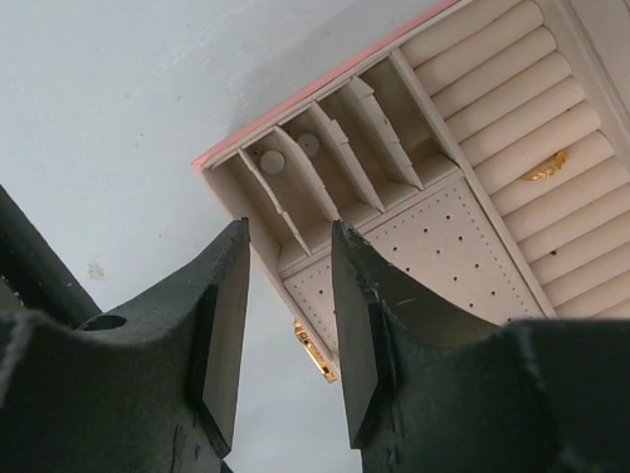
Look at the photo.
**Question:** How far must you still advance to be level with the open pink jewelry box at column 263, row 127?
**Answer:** Along the gripper's pointing direction, the open pink jewelry box at column 263, row 127 lies ahead of the fingertips by 71 mm.

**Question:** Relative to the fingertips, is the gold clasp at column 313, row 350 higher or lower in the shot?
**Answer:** The gold clasp at column 313, row 350 is lower in the shot.

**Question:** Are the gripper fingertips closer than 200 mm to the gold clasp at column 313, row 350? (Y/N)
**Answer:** Y

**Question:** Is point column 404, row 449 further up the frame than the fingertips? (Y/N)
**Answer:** N.

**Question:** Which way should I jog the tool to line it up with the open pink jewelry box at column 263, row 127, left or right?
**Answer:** The open pink jewelry box at column 263, row 127 is positioned to the gripper's left.

